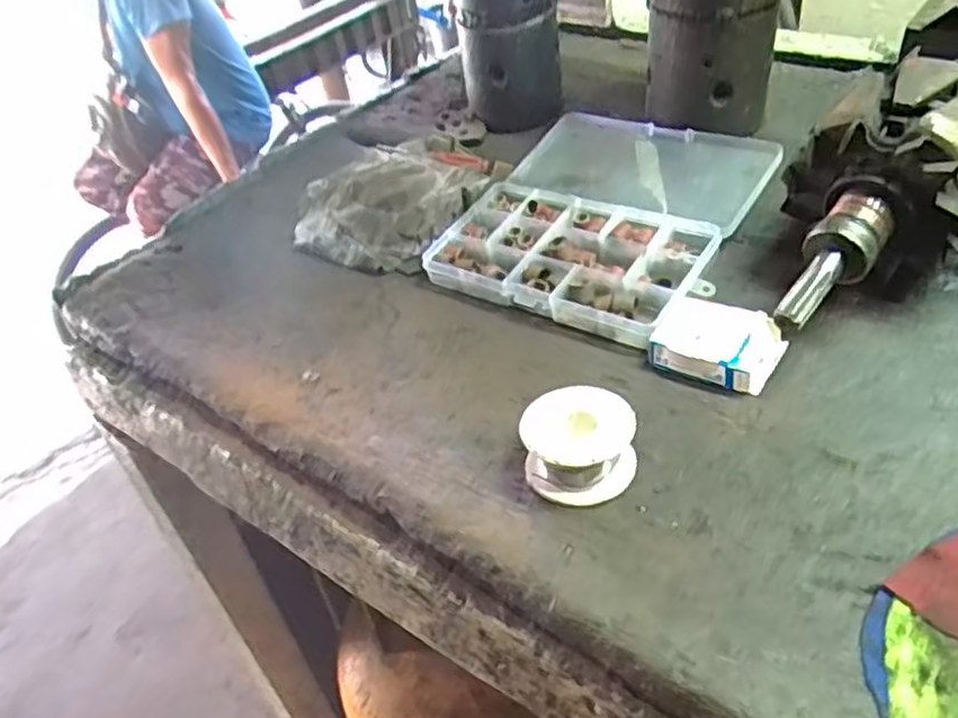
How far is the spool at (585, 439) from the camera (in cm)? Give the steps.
Endpoints: (577, 385), (577, 507)
Real span ≈ 5.9 cm
Apparent span = 507 - 385 = 122 px
Focal length ≈ 760 px
Distance from the camera = focal length * real span / apparent span = 760 * 5.9 / 122 = 36.8 cm
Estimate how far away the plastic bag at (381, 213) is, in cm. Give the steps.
Endpoints: (309, 184), (493, 182)
Real span ≈ 13.7 cm
Apparent span = sqrt((493 - 309)^2 + (184 - 182)^2) = 184 px
Distance from the camera = focal length * real span / apparent span = 760 * 13.7 / 184 = 56.6 cm
